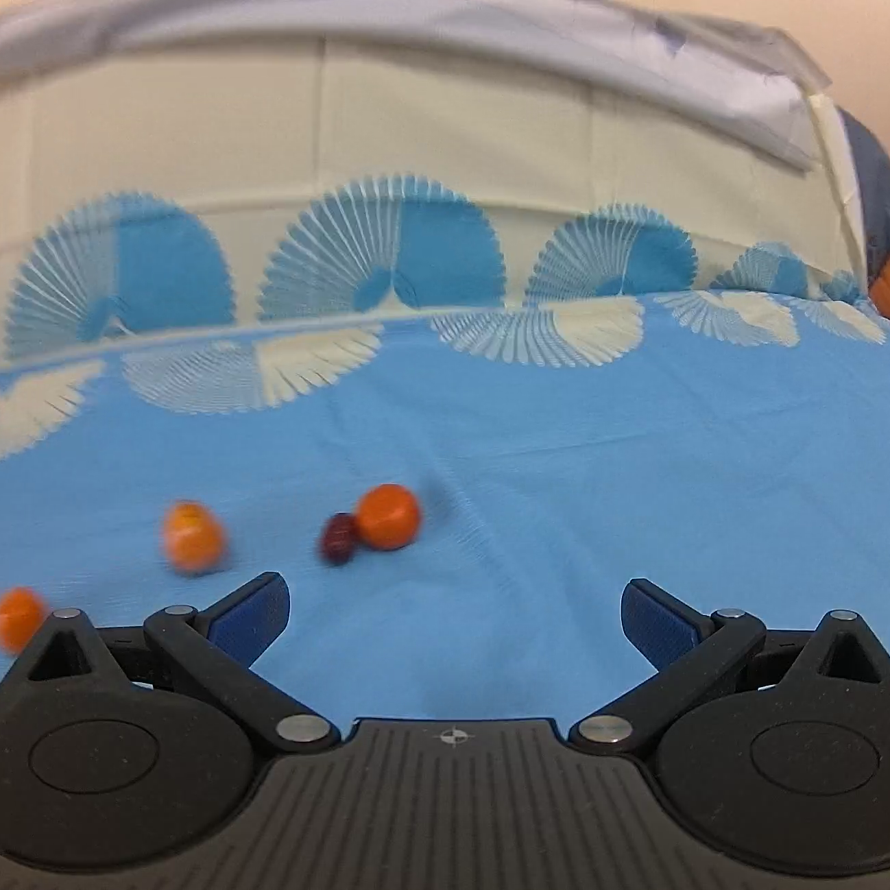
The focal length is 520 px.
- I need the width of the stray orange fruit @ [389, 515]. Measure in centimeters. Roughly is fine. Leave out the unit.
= 4
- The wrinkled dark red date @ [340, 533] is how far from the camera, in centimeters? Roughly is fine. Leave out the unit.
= 28
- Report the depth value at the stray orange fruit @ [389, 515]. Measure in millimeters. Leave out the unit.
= 278
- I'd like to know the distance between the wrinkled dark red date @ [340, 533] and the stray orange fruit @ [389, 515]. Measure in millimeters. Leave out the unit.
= 30
